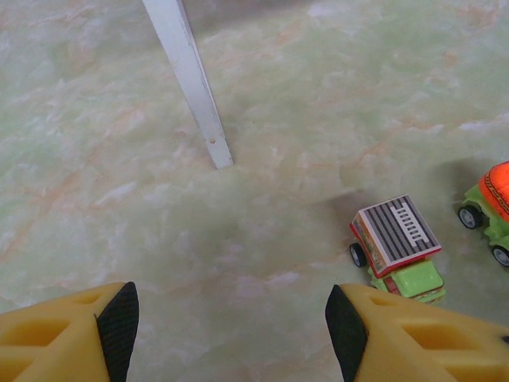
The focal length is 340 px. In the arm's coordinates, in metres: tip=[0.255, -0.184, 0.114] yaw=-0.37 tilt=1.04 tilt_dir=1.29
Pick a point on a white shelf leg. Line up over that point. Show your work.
White shelf leg: at (182, 59)
Spot straight below the gripper: (260, 323)
Offset right in the image ≈ -0.024 m
Offset up in the image ≈ 0.093 m
Image right, in the arm's axes = (cos(yaw), sin(yaw)) = (cos(-0.37), sin(-0.37)) = (0.932, -0.362)
Image up, in the arm's axes = (-sin(yaw), cos(yaw)) = (0.362, 0.932)
Move = offset right × image right + offset up × image up = -0.024 × (0.932, -0.362) + 0.093 × (0.362, 0.932) = (0.011, 0.095) m
Target = tip + move = (0.255, -0.184) + (0.011, 0.095) = (0.266, -0.089) m
Length of the move = √(0.011² + 0.095²) = 0.096 m
Lined up already (within 0.02 m)? 0.096 ≥ 0.02, so no
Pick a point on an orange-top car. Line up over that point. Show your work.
Orange-top car: at (493, 198)
Spot straight below the gripper: (260, 323)
Offset right in the image ≈ 0.116 m
Offset up in the image ≈ 0.052 m
Image right, in the arm's axes = (cos(yaw), sin(yaw)) = (cos(-0.37), sin(-0.37)) = (0.932, -0.362)
Image up, in the arm's axes = (-sin(yaw), cos(yaw)) = (0.362, 0.932)
Move = offset right × image right + offset up × image up = 0.116 × (0.932, -0.362) + 0.052 × (0.362, 0.932) = (0.127, 0.006) m
Target = tip + move = (0.255, -0.184) + (0.127, 0.006) = (0.382, -0.178) m
Length of the move = √(0.127² + 0.006²) = 0.127 m
Lined up already (within 0.02 m)? 0.127 ≥ 0.02, so no
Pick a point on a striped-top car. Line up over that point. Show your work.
Striped-top car: at (396, 244)
Spot straight below the gripper: (260, 323)
Offset right in the image ≈ 0.065 m
Offset up in the image ≈ 0.028 m
Image right, in the arm's axes = (cos(yaw), sin(yaw)) = (cos(-0.37), sin(-0.37)) = (0.932, -0.362)
Image up, in the arm's axes = (-sin(yaw), cos(yaw)) = (0.362, 0.932)
Move = offset right × image right + offset up × image up = 0.065 × (0.932, -0.362) + 0.028 × (0.362, 0.932) = (0.071, 0.003) m
Target = tip + move = (0.255, -0.184) + (0.071, 0.003) = (0.326, -0.181) m
Length of the move = √(0.071² + 0.003²) = 0.071 m
Lined up already (within 0.02 m)? 0.071 ≥ 0.02, so no
